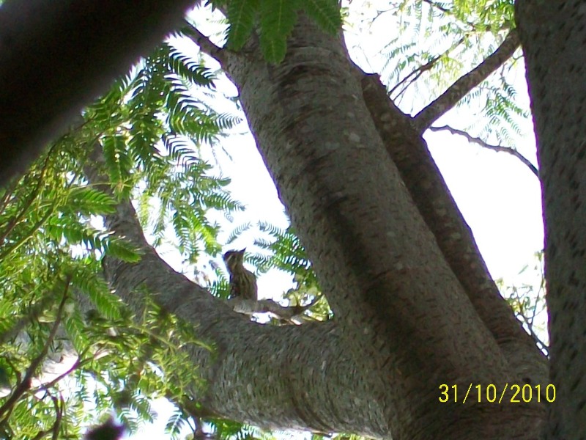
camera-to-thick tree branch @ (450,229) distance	2.79 m
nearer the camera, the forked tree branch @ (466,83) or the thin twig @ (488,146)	the forked tree branch
